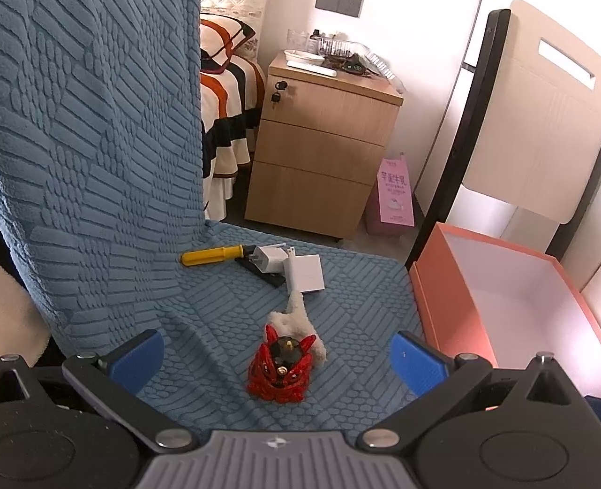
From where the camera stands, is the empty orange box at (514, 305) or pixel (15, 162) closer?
Pixel (15, 162)

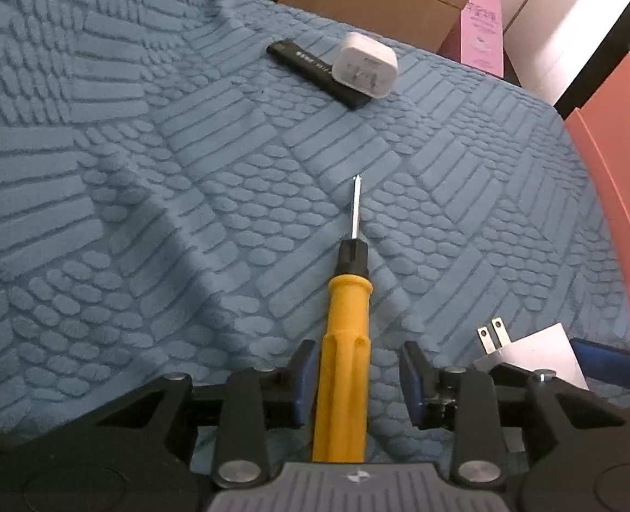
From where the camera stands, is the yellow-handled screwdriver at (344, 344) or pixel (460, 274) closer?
The yellow-handled screwdriver at (344, 344)

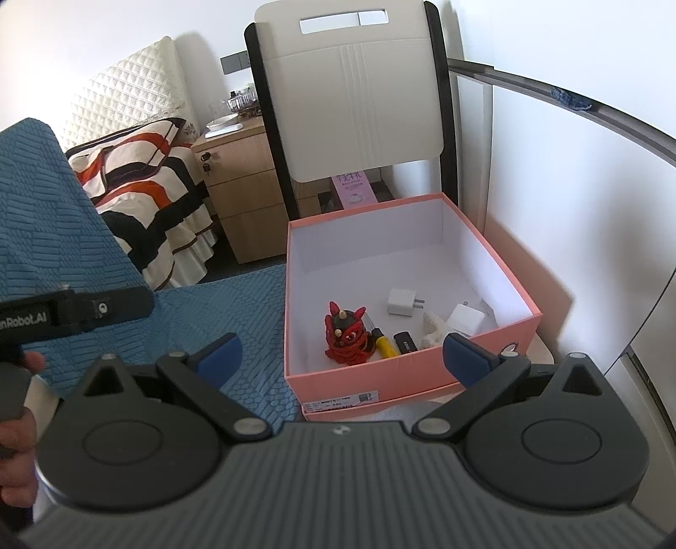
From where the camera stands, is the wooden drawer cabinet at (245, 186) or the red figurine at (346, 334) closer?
The red figurine

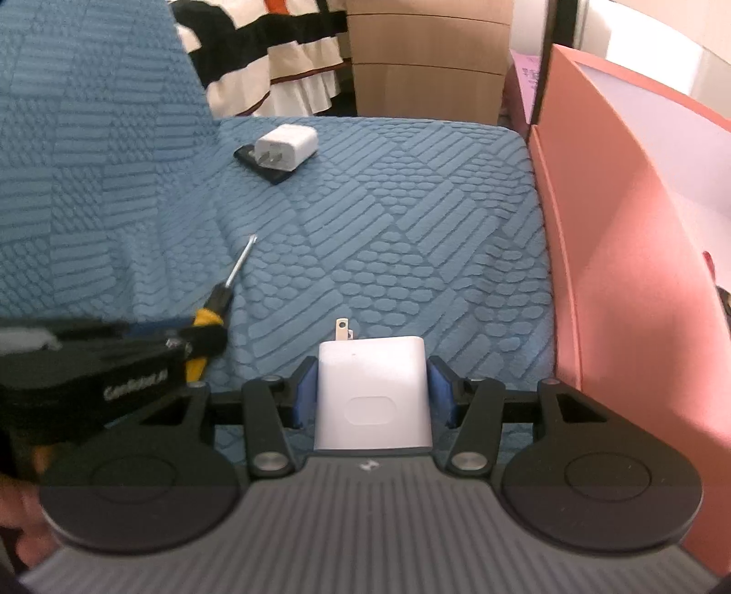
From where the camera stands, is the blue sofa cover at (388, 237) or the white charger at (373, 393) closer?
The white charger

